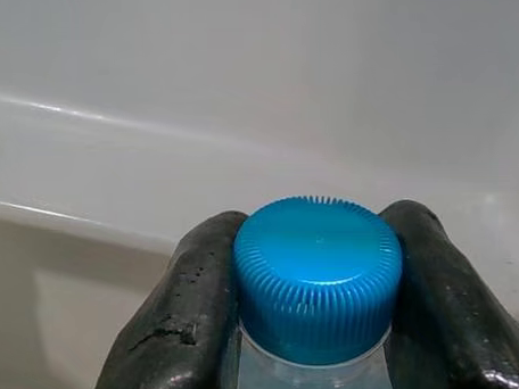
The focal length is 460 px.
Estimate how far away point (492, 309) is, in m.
0.065
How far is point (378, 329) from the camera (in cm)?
7.8
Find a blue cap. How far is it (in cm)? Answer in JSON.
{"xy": [316, 258], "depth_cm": 7.6}
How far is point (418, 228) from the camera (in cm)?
8.2
